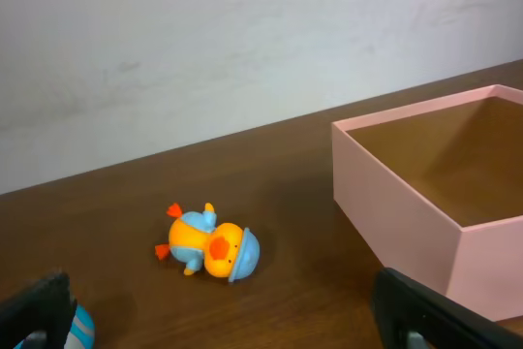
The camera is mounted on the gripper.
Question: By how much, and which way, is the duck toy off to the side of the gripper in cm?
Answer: It comes to 0.6 centimetres left.

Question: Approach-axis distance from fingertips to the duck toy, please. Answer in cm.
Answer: About 16.2 centimetres, forward only.

